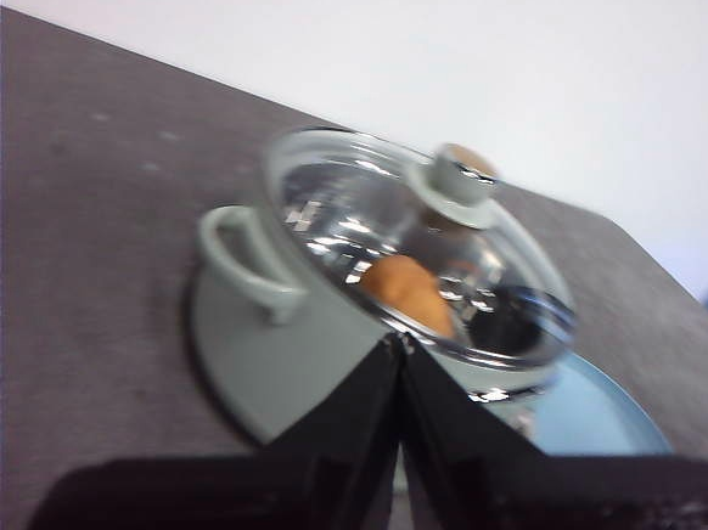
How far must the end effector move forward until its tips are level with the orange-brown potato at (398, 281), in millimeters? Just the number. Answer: 233
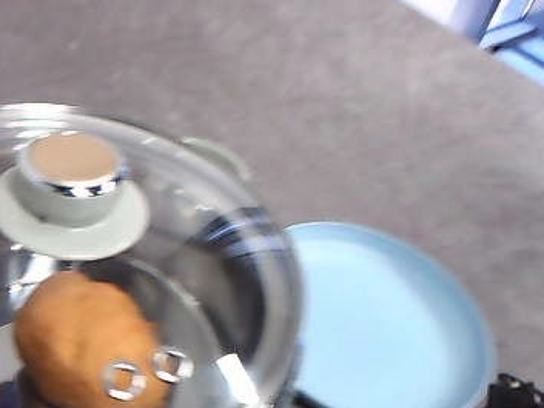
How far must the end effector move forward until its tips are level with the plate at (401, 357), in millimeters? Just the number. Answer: 357
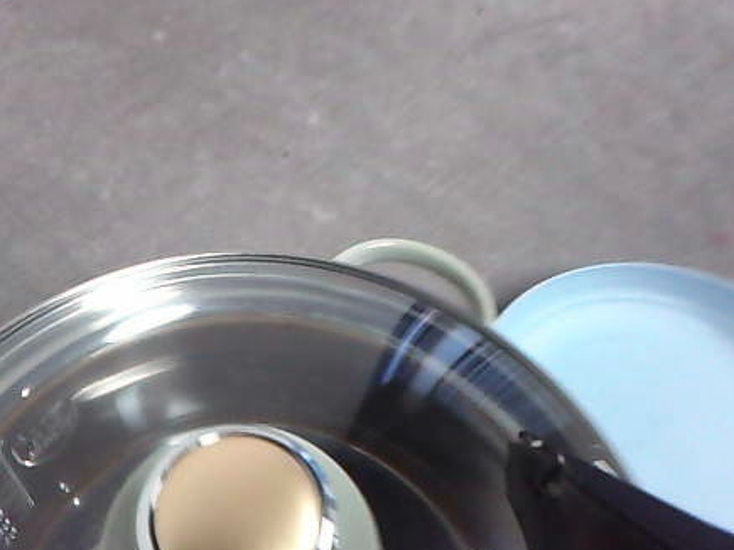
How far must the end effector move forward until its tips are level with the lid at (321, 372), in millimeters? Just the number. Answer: 158
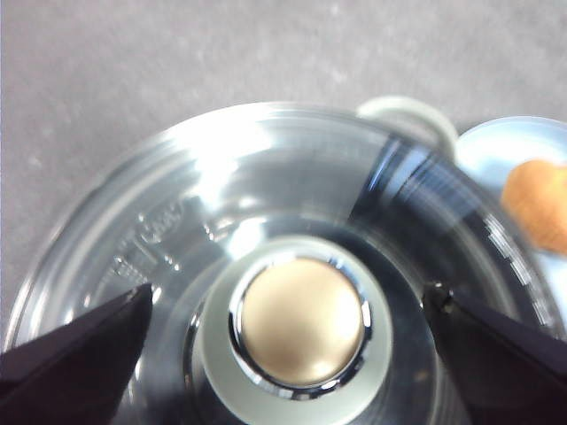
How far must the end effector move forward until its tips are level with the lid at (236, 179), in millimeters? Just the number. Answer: 114
